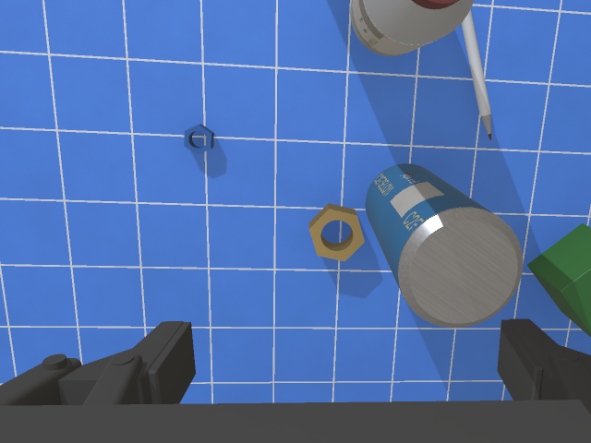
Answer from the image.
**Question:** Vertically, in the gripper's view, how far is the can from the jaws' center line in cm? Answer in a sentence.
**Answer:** In the gripper's frame, the can sits relative to its pointing line, up or down, at 1.1 centimetres up.

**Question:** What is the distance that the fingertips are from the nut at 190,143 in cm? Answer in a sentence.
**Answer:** Right now, the nut at 190,143 is 20.5 centimetres from the gripper tips.

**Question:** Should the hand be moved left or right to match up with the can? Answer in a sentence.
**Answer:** To bring the tool in line with the can, nudge it right.

